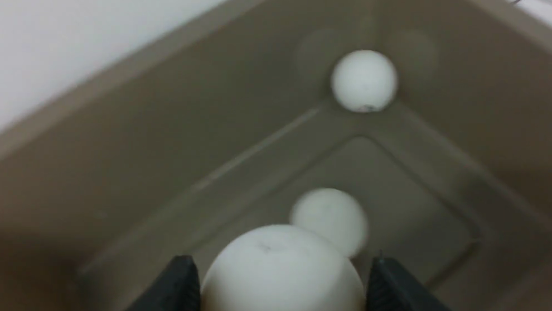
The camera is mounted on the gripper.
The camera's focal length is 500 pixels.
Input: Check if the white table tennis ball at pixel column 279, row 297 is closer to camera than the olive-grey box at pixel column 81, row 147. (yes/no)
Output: yes
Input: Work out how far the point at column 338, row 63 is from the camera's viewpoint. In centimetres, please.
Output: ~31.5 centimetres
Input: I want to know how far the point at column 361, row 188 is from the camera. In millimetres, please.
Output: ~300 millimetres
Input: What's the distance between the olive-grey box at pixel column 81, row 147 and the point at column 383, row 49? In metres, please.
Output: ~0.188 metres
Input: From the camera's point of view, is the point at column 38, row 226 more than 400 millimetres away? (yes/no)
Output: no
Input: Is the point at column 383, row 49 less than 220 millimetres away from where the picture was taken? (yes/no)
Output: no
